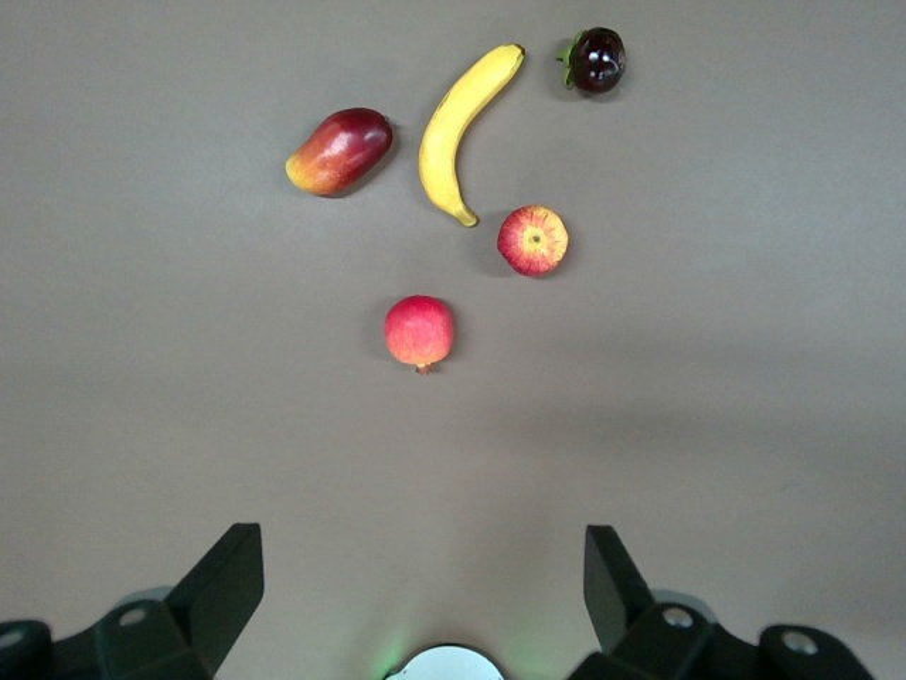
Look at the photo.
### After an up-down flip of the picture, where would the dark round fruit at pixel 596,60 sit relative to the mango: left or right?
right

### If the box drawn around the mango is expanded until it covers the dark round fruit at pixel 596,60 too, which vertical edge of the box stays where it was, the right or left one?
left

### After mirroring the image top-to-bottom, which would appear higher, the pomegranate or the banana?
the pomegranate

